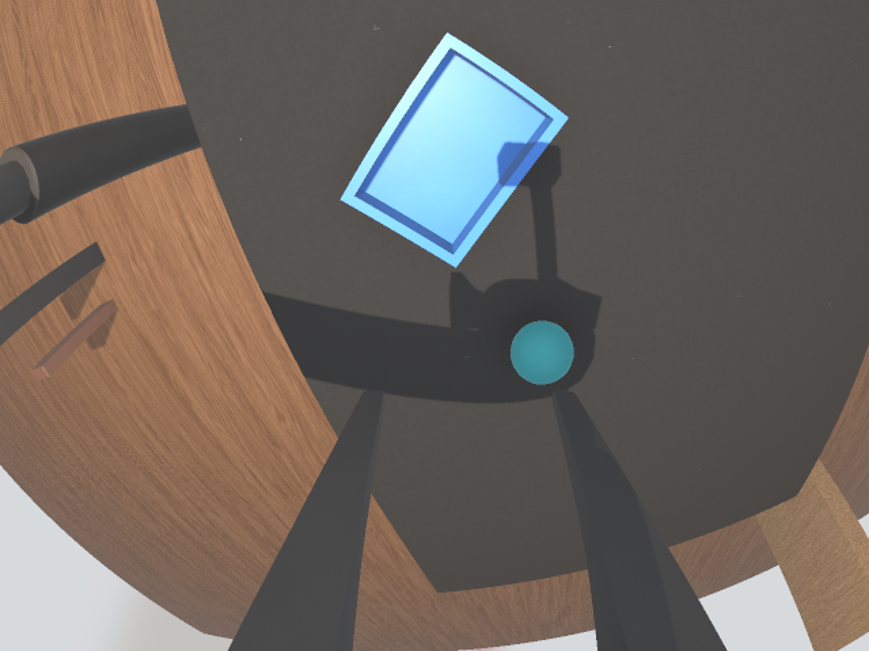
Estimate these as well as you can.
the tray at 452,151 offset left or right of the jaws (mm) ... left: 5
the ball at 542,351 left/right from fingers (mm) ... right: 72
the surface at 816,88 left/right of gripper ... right
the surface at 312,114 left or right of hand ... left
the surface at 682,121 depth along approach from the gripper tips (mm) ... 217
